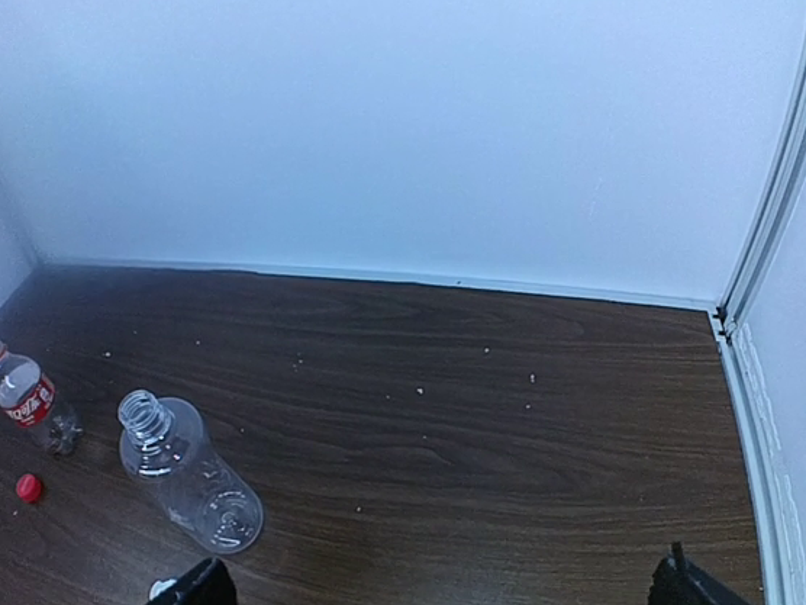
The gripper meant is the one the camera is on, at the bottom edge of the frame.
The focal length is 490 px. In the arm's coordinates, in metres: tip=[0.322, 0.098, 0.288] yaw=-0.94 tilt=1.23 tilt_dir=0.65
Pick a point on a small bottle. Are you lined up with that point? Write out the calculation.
Small bottle: at (170, 457)
Spot straight below the gripper: below the image
Gap right in the image ≈ -0.182 m
Gap up in the image ≈ 0.118 m
Image right, in the arm's axes = (cos(yaw), sin(yaw)) = (cos(-0.94), sin(-0.94)) = (0.590, -0.808)
Image up, in the arm's axes = (-sin(yaw), cos(yaw)) = (0.808, 0.590)
Move = gap right * image right + gap up * image up = -0.182 * (0.590, -0.808) + 0.118 * (0.808, 0.590) = (-0.012, 0.217) m
Target = tip + move = (0.322, 0.098) + (-0.012, 0.217) = (0.310, 0.315) m
Length of the move = sqrt((-0.012)^2 + 0.217^2) = 0.217 m
Lined up (within 0.02 m)? 0.217 >= 0.02, so no
